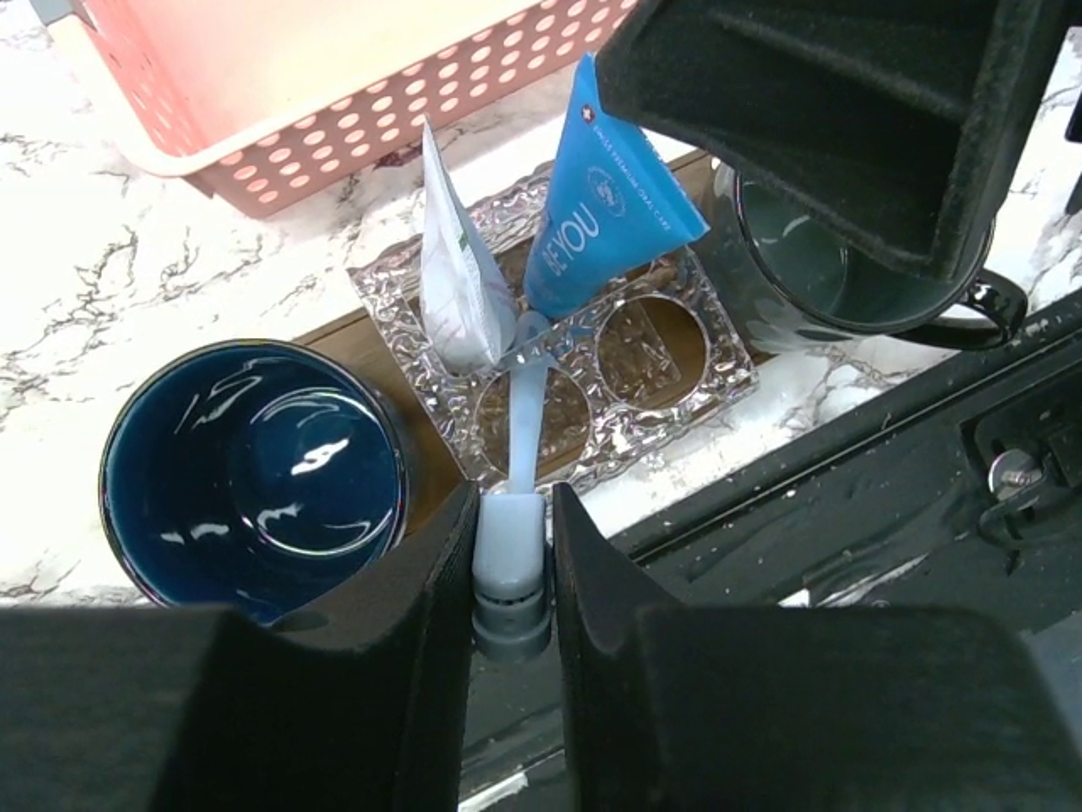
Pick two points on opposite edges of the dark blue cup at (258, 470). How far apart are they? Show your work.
True size: about 8.9 cm
Edge pixels: (115, 553), (381, 401)
Apparent size = sqrt((381 - 115)^2 + (553 - 401)^2) = 306 px
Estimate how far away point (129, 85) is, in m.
0.235
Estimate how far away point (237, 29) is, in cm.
30.4
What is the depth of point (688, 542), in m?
0.327
